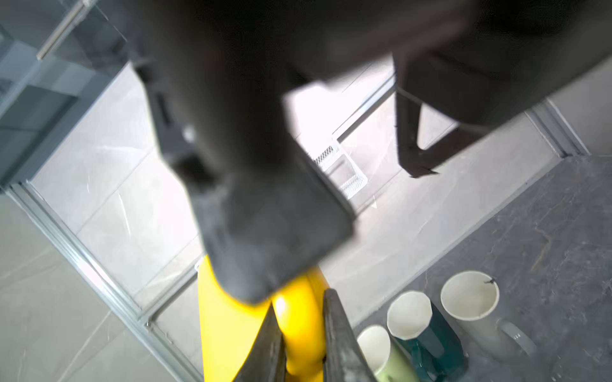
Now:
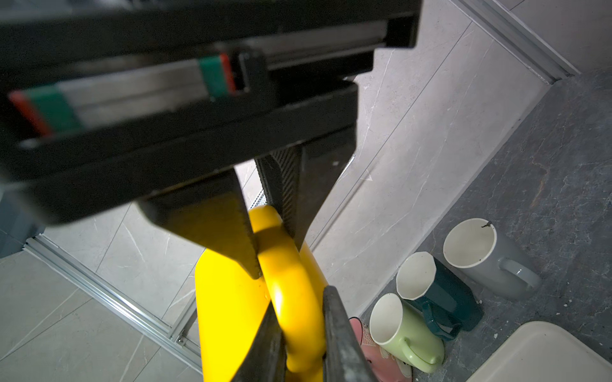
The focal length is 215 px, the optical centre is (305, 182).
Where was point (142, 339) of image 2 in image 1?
[108, 315]
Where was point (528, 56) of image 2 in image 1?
[545, 127]
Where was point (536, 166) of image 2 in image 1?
[539, 234]
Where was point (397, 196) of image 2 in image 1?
[397, 228]
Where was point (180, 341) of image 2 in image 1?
[148, 325]
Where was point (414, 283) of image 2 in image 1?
[406, 322]
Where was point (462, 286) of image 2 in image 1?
[452, 335]
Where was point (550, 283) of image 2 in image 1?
[541, 353]
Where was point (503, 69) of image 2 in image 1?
[520, 133]
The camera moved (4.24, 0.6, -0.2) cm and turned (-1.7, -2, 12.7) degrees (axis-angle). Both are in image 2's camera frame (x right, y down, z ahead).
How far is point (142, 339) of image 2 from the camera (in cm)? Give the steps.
Same point in image 1: (108, 315)
Lens distortion: small, but non-square pixels can throw off triangulation
Depth by eye: about 66.5 cm
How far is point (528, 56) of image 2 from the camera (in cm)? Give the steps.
Same point in image 1: (545, 127)
Lens distortion: small, but non-square pixels can throw off triangulation
Depth by eye: about 50.4 cm
